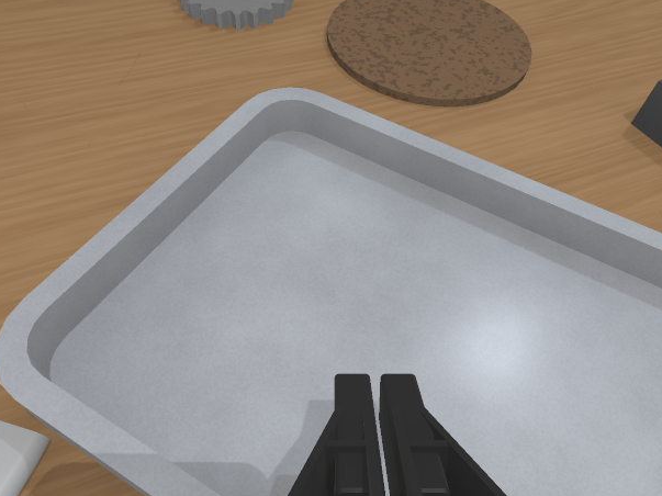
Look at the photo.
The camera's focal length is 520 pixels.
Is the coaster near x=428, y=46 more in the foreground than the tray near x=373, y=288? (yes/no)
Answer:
no
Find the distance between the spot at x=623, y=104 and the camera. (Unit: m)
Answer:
Estimated at 0.239 meters.
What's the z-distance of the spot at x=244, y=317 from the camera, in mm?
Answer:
Estimated at 158 millimeters.
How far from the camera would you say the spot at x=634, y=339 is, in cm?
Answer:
Estimated at 16.1 centimeters.
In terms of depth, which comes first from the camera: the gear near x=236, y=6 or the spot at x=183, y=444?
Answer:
Going with the spot at x=183, y=444.
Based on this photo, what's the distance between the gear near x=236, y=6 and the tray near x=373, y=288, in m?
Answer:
My estimate is 0.169 meters.
